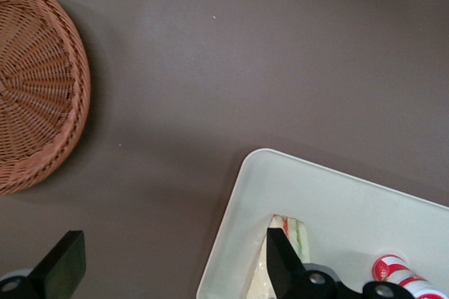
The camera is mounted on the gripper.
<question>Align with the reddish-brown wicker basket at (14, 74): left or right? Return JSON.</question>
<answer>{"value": "left"}</answer>
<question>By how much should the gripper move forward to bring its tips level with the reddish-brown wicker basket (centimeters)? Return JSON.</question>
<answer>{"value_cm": 28}</answer>
